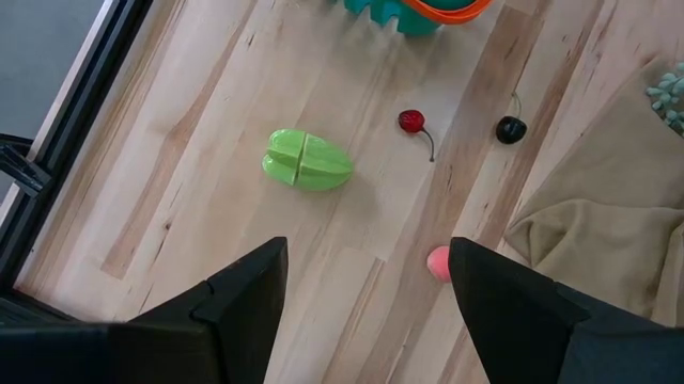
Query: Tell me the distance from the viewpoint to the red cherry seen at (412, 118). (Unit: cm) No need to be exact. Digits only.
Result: 32
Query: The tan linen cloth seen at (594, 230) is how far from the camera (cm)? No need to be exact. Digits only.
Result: 31
